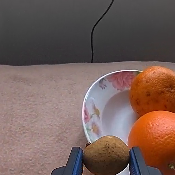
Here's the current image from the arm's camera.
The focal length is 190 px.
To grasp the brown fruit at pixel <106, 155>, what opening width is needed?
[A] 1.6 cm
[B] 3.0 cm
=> [B]
